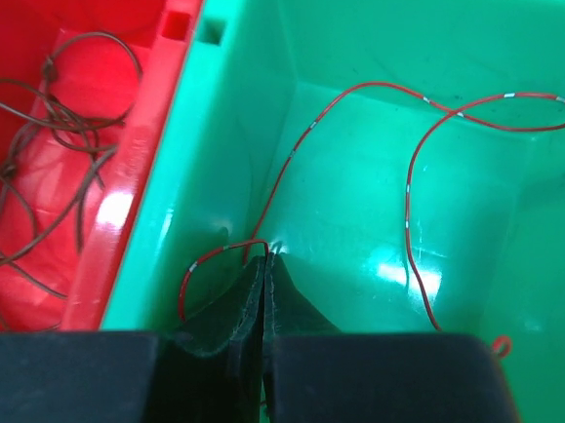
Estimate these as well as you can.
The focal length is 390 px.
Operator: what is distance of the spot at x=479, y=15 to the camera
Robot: Roughly 10.1 cm.
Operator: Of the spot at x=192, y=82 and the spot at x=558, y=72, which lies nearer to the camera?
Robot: The nearer one is the spot at x=192, y=82.
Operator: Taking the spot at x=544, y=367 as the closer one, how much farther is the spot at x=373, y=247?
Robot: That's about 3.9 cm.
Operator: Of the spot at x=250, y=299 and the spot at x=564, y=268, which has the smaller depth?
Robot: The nearer one is the spot at x=250, y=299.
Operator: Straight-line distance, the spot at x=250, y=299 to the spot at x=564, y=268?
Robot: It comes to 10.1 cm.
